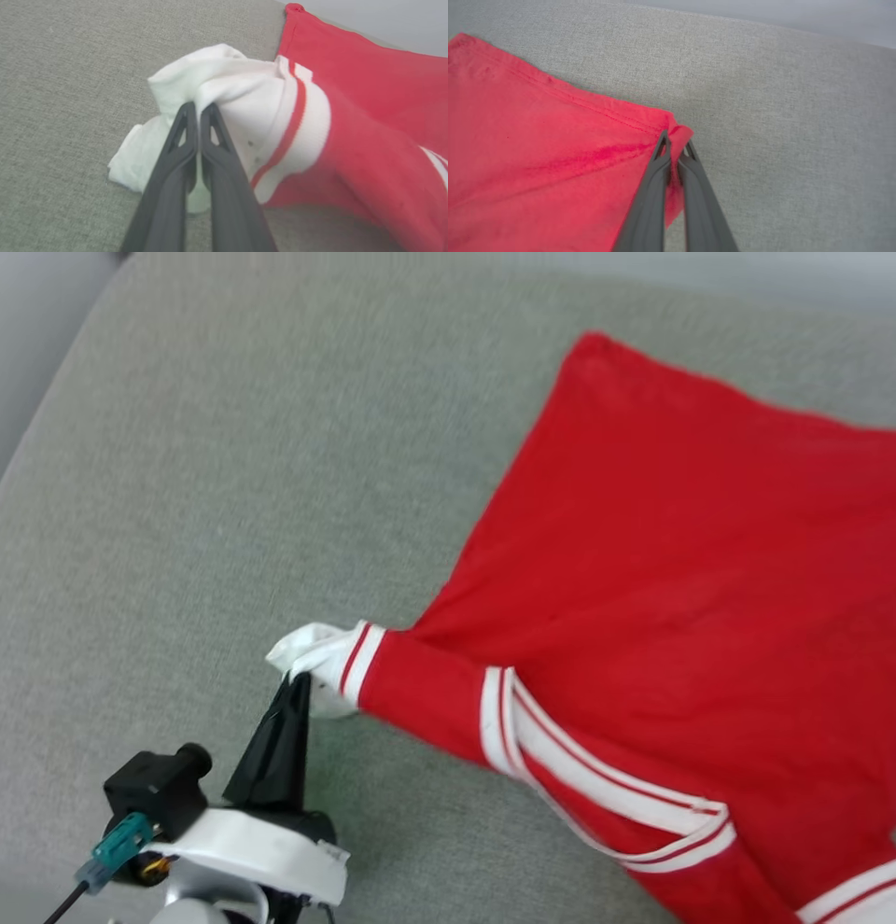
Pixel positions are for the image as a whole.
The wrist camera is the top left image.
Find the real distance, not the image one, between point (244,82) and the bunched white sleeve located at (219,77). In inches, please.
About 0.4 in.
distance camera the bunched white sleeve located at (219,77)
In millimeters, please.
103 mm, roughly.
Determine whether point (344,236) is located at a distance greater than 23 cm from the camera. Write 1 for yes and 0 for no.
0
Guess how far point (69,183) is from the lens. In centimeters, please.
14.5 cm, roughly.
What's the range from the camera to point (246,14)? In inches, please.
Close to 12.7 in.
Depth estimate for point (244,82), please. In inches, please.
Point (244,82) sits about 4.2 in away.
